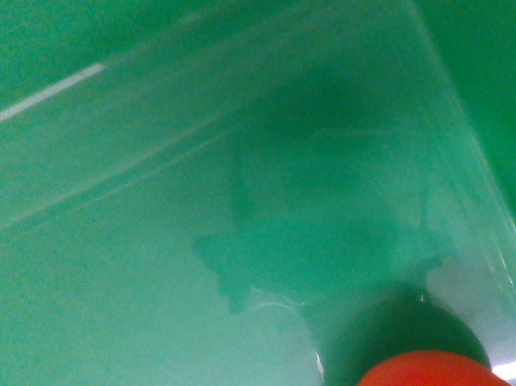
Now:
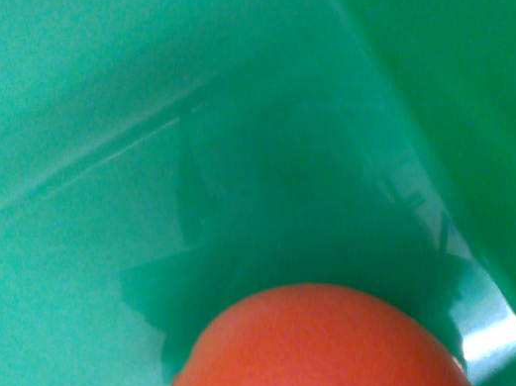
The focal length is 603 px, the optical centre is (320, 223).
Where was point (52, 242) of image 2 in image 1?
[267, 299]
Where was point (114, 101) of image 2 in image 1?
[322, 209]
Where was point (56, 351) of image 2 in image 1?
[258, 374]
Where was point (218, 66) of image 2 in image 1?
[394, 192]
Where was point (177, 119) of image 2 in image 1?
[362, 224]
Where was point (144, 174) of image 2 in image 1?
[334, 259]
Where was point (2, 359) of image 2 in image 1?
[221, 376]
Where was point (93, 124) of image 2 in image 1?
[306, 223]
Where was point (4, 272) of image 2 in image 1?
[232, 316]
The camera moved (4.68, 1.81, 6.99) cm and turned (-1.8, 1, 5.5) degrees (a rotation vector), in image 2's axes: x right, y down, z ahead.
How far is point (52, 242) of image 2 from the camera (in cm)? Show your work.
Same point in image 1: (267, 299)
Lens distortion: small
Corrected for the turn = (267, 299) rotated by (1.8, -1, -5.5) degrees = (263, 285)
Disparity in x = 263 − 52 = 211 px
Pixels from centre = 263 − 320 = -57 px
Depth = (focal length × move right − pixels from centre × move ahead) ÷ disparity = (603 × 4.68 − (-57) × 6.99) ÷ 211 = (2822.04 − (-398.43)) ÷ 211 = 3220.47 ÷ 211 = 15.3 cm
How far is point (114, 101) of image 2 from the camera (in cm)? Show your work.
Same point in image 1: (322, 209)
Lens distortion: small
Corrected for the turn = (322, 209) rotated by (1.8, -1, -5.5) degrees = (309, 190)
Disparity in x = 309 − 114 = 195 px
Pixels from centre = 309 − 320 = -11 px
Depth = (focal length × move right − pixels from centre × move ahead) ÷ disparity = (603 × 4.68 − (-11) × 6.99) ÷ 195 = (2822.04 − (-76.89)) ÷ 195 = 2898.93 ÷ 195 = 14.9 cm
